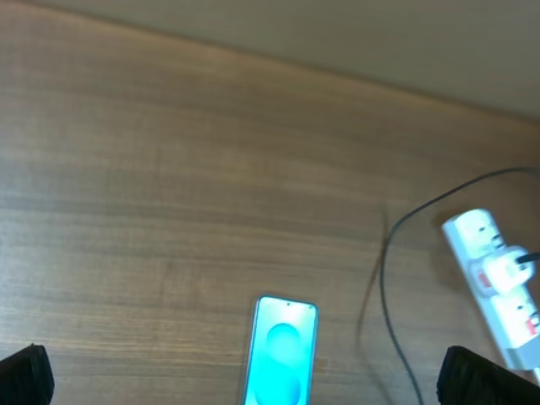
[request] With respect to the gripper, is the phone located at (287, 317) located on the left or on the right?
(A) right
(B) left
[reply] (A) right
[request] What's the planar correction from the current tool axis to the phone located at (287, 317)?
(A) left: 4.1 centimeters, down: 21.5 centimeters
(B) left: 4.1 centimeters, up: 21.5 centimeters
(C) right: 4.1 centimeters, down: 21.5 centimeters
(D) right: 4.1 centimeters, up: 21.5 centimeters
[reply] (C) right: 4.1 centimeters, down: 21.5 centimeters
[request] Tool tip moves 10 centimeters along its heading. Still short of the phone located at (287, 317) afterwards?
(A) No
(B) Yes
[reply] (B) Yes
